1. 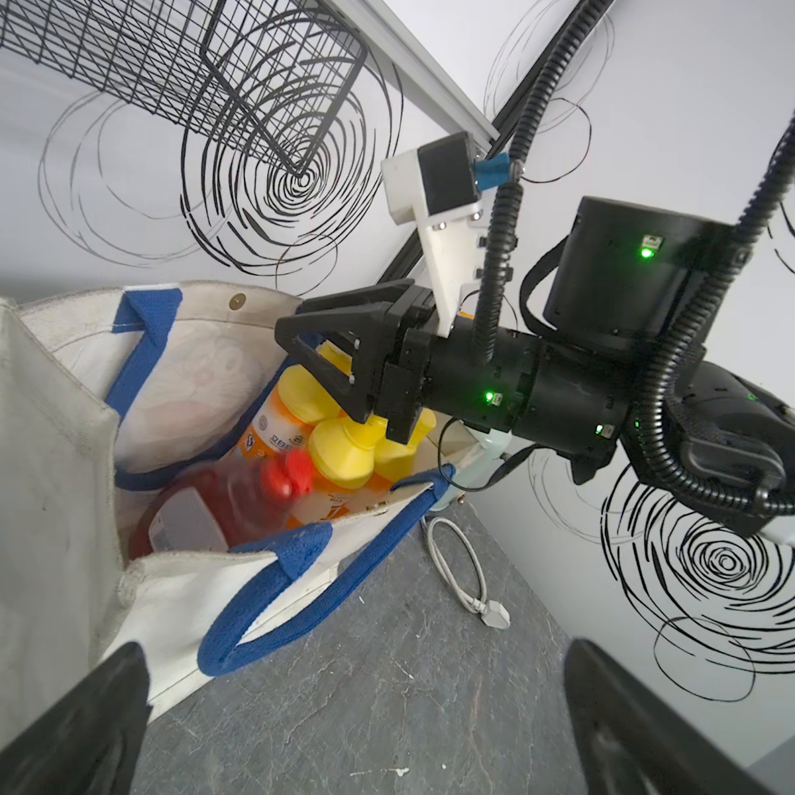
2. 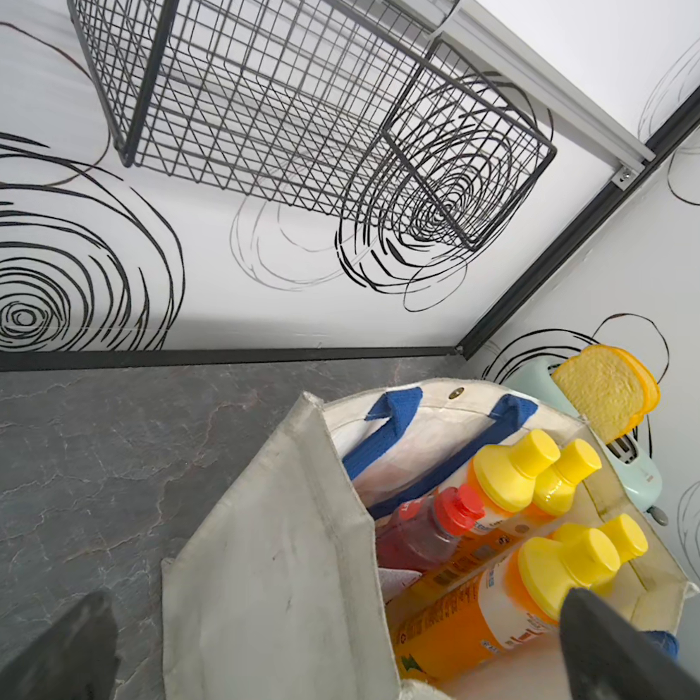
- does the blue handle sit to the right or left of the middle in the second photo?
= right
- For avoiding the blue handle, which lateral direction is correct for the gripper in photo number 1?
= right
